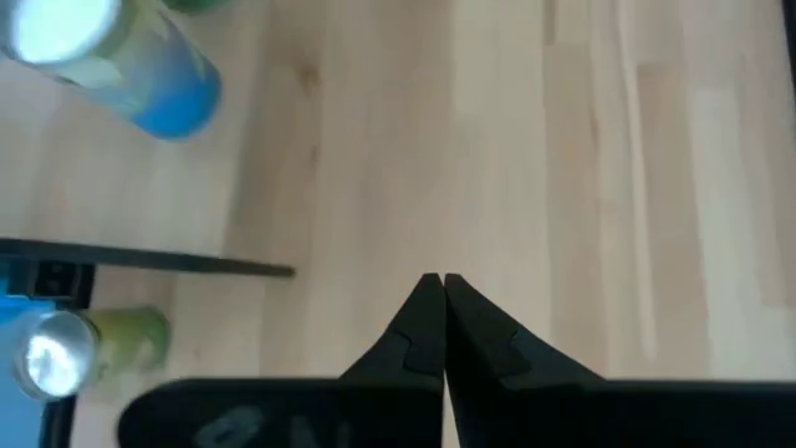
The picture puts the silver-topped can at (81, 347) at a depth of 309 mm.
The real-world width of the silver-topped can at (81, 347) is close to 58 mm.
